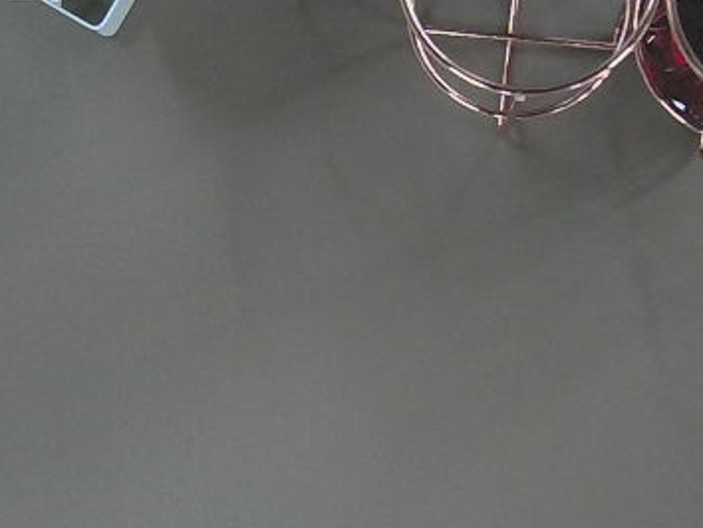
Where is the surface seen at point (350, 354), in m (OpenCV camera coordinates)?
(0.000, 0.040, 0.413)

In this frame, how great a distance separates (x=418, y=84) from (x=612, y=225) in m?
0.106

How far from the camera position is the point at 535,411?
1.323 feet

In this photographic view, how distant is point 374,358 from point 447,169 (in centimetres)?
9.0

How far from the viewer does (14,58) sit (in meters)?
0.429

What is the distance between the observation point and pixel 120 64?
0.423 meters

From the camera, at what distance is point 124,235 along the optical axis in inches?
16.72

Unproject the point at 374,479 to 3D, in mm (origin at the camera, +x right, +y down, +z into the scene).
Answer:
(10, 96, 413)

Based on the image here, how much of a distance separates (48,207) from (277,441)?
14.8 centimetres

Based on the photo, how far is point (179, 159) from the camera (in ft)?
1.380

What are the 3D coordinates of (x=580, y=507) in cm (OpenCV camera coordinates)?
(10.1, 10.7, 40.2)

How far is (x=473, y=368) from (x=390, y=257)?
6.1 centimetres

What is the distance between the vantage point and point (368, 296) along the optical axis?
1.350ft

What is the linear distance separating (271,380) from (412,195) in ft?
0.340

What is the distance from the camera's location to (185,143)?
1.379ft

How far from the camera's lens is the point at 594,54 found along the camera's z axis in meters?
0.397

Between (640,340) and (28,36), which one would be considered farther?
(28,36)

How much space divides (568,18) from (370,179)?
0.112 m

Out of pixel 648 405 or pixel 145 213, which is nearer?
pixel 648 405

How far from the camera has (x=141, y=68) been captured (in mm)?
422
